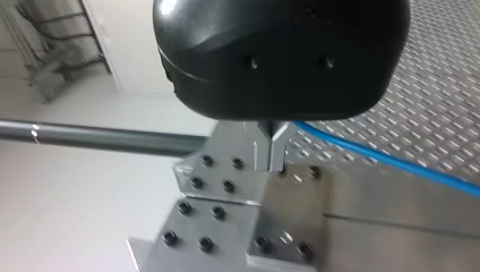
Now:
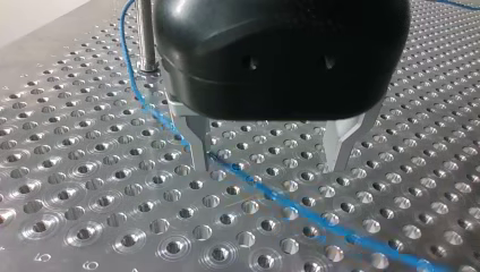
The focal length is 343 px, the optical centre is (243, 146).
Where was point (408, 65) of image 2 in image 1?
out of view
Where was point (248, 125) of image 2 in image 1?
[429, 100]
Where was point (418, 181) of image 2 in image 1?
out of view
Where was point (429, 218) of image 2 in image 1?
out of view
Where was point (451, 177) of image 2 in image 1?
out of view
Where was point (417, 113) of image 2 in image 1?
out of view
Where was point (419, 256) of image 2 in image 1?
out of view
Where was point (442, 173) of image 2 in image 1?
out of view
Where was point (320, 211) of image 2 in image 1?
out of view
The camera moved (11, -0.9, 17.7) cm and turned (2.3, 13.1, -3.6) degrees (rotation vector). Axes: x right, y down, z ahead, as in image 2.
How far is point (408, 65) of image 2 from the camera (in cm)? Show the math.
Match in image 1: out of view, so can't triangulate
Depth ≈ 34.6 cm
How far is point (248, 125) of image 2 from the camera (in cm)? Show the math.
Match in image 1: (429, 100)
Lens distortion: small
Without the rotation = (429, 100) rotated by (-2.3, -13.1, 3.6) degrees = (339, 126)
Shift in x = 339 - 248 = 91 px
Pixels from centre = 339 - 243 = 96 px
Depth = (focal length × move right - pixels from centre × move ahead) / shift = (343 × 11 - 96 × 17.7) / 91 = (3773 - 1699.2) / 91 = 2073.8 / 91 = 22.8 cm
